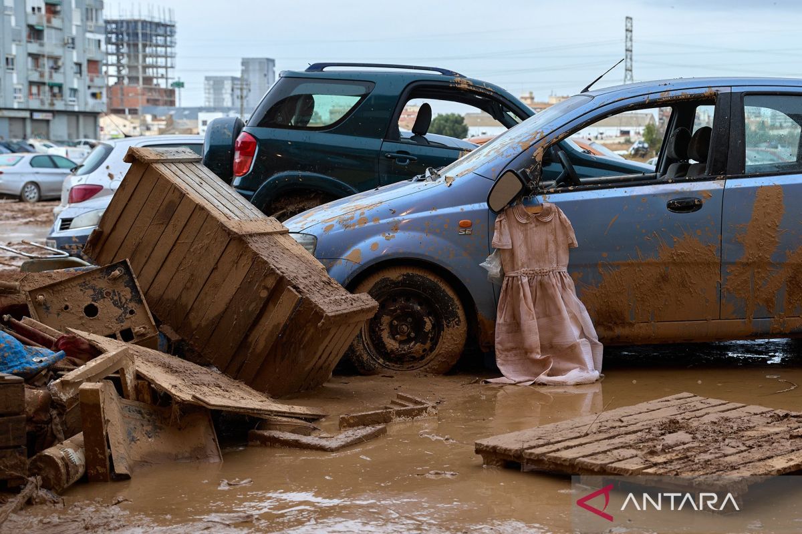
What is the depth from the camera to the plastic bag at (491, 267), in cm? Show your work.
Edge pixels: (495, 249), (495, 284)
Real span parallel to the image plane ≈ 23.7 cm
Span in the image = 284 - 249 = 35 px
Focal length ≈ 940 px
Depth = focal length × real span / span in the image = 940 × 23.7 / 35 = 636.5 cm
